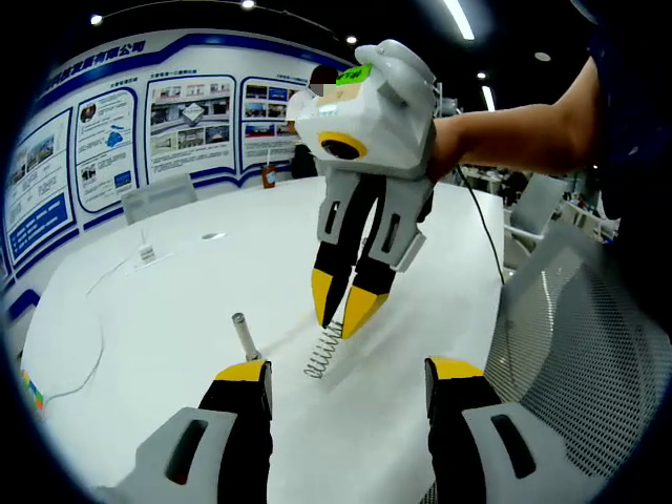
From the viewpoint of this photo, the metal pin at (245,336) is one hundred seventy-eight millimetres away.
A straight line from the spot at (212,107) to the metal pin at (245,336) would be two thousand three hundred thirty-five millimetres long.
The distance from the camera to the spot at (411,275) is three hundred forty-nine millimetres.
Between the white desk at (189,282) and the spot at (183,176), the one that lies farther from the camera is the spot at (183,176).
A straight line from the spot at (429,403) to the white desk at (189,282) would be three hundred seventy-three millimetres long.
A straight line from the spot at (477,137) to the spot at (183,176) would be one thousand two hundred sixty-eight millimetres long.
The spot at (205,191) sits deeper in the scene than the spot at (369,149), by one thousand seven hundred fifty-two millimetres.
